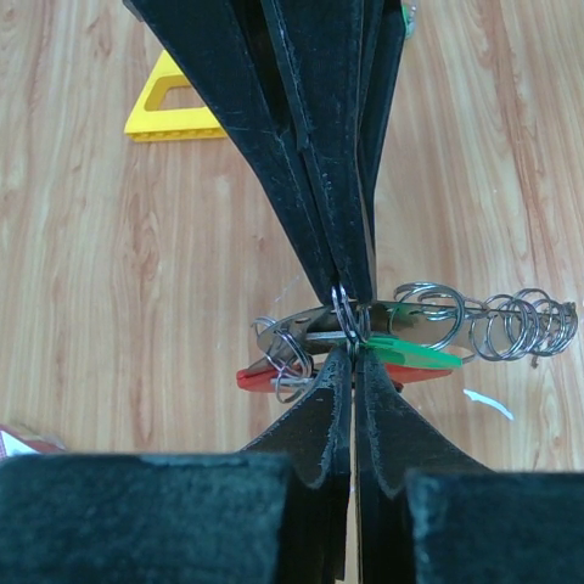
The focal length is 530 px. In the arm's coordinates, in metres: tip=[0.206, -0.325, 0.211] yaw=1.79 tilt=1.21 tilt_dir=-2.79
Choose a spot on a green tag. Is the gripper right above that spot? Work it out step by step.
Green tag: pixel (398, 352)
Spot straight below the gripper: (455, 416)
Error right in the picture ≈ 0.011 m, after correcting for the viewing angle (in raw pixels, the point is left of the landing spot)
Error up in the picture ≈ 0.003 m
Picture right, in the arm's axes = (cos(yaw), sin(yaw)) = (cos(1.79), sin(1.79)) = (-0.217, 0.976)
Picture up, in the arm's axes = (-sin(yaw), cos(yaw)) = (-0.976, -0.217)
Move = error right × picture right + error up × picture up = 0.011 × (-0.217, 0.976) + 0.003 × (-0.976, -0.217) = (-0.005, 0.010) m
Target = tip + move = (0.206, -0.325) + (-0.005, 0.010) = (0.201, -0.315) m
Length of the move = √((-0.005)² + 0.010²) = 0.011 m
Lined up (within 0.02 m)? 0.011 < 0.02, so yes
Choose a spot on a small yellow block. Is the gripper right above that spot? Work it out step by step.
Small yellow block: pixel (155, 124)
Spot straight below the gripper: (455, 416)
Error right in the picture ≈ -0.239 m
Error up in the picture ≈ 0.243 m
Picture right, in the arm's axes = (cos(yaw), sin(yaw)) = (cos(1.79), sin(1.79)) = (-0.217, 0.976)
Picture up, in the arm's axes = (-sin(yaw), cos(yaw)) = (-0.976, -0.217)
Move = error right × picture right + error up × picture up = -0.239 × (-0.217, 0.976) + 0.243 × (-0.976, -0.217) = (-0.185, -0.286) m
Target = tip + move = (0.206, -0.325) + (-0.185, -0.286) = (0.021, -0.611) m
Length of the move = √((-0.185)² + (-0.286)²) = 0.341 m
Lined up (within 0.02 m)? 0.341 ≥ 0.02, so no
